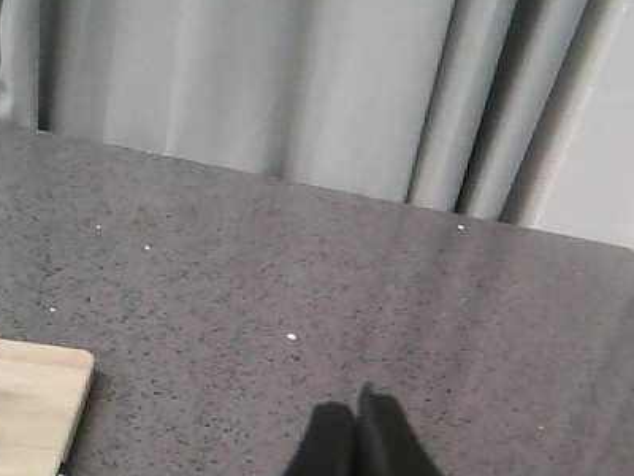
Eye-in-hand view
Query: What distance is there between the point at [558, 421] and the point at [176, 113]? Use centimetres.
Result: ~42.5 centimetres.
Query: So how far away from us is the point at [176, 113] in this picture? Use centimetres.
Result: ~71.5 centimetres.
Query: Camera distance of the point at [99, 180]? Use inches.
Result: ~26.1 inches.
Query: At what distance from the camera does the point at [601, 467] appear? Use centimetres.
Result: ~47.8 centimetres.
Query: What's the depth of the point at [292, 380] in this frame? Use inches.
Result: ~19.3 inches.
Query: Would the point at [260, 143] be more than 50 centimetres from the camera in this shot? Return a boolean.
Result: True
